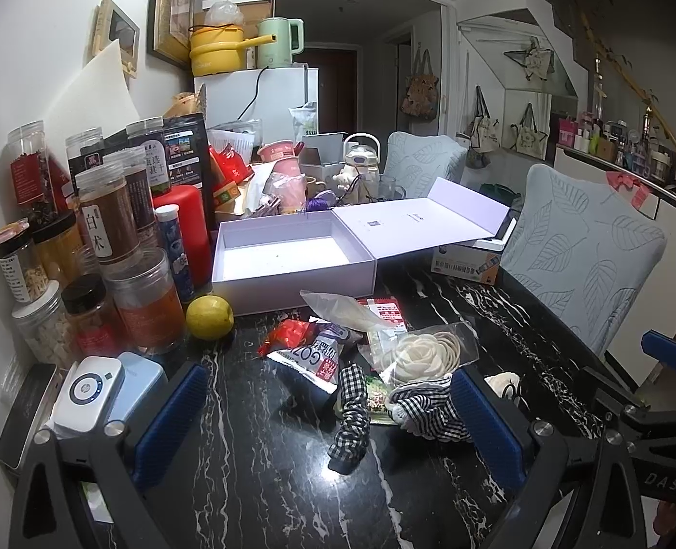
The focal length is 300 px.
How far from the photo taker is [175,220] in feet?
1.135

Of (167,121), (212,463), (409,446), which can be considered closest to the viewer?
(212,463)

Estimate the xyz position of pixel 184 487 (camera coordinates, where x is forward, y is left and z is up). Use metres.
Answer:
(0.178, 0.128, -0.180)

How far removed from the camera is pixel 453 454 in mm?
218

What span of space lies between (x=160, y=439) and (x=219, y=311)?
0.271 metres

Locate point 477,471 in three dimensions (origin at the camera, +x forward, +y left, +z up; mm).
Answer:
(199, -126, -174)

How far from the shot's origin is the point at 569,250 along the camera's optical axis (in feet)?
1.837

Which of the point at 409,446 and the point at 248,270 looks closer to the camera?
the point at 409,446

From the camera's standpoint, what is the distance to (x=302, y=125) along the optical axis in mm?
800

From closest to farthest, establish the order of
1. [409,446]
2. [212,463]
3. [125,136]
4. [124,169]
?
1. [212,463]
2. [409,446]
3. [124,169]
4. [125,136]

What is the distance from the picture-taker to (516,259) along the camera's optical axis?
0.703 meters

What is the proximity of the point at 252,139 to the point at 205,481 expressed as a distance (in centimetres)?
72.3

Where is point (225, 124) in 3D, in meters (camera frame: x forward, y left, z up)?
(0.696, 0.302, 0.412)

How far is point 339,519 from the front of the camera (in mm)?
170

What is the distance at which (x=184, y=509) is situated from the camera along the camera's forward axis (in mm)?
159

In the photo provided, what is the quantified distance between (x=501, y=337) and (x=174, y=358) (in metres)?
0.422

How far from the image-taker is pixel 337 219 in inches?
21.65

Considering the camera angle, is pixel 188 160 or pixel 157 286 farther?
pixel 188 160

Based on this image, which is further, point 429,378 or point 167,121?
point 167,121

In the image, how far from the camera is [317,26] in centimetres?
243.6

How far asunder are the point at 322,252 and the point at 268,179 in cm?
20.5

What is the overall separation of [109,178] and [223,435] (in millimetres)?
278

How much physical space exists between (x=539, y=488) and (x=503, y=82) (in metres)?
2.765
